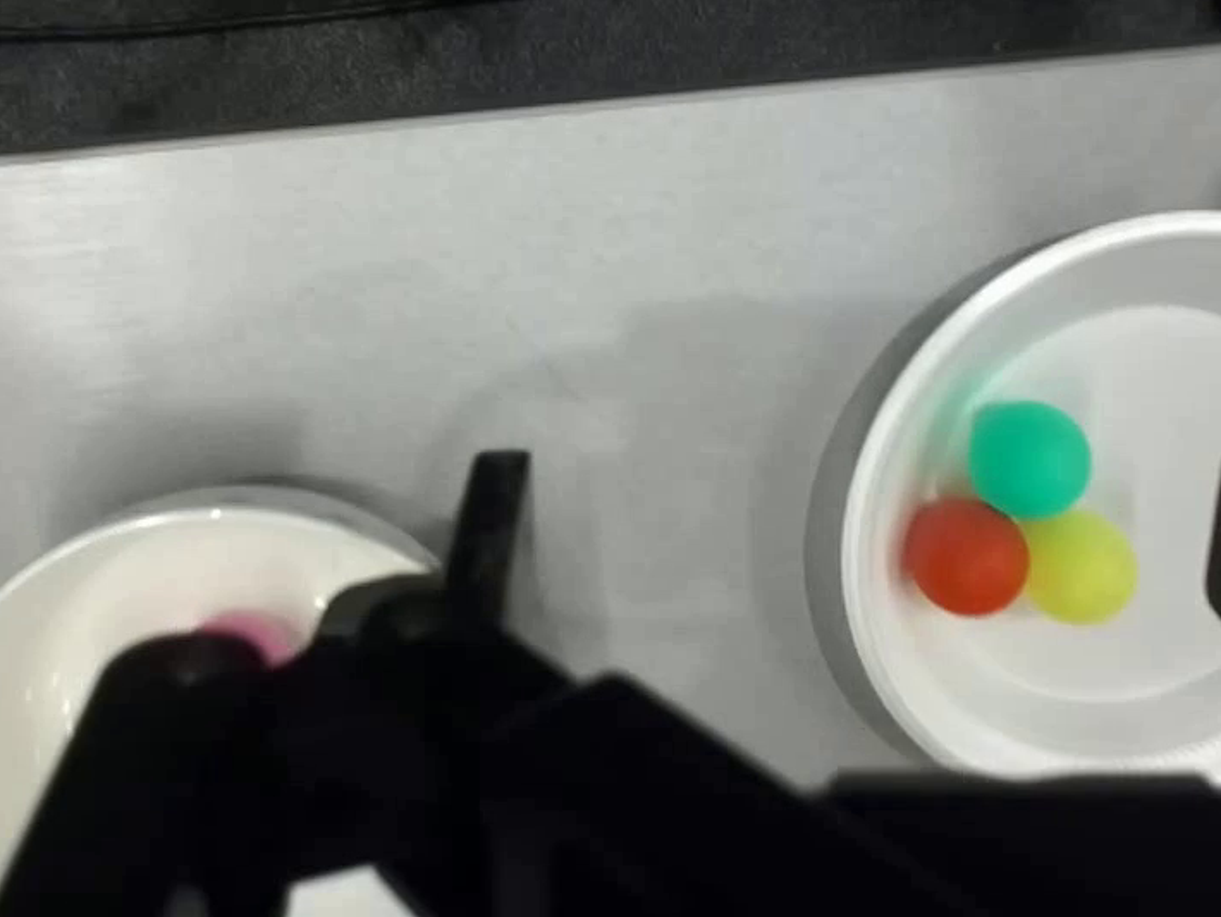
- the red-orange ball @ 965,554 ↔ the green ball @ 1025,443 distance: 43 millimeters
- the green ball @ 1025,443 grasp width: 39 millimeters
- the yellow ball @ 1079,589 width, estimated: 35 millimeters
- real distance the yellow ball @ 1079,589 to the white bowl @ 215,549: 288 millimeters
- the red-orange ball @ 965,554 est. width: 40 millimeters
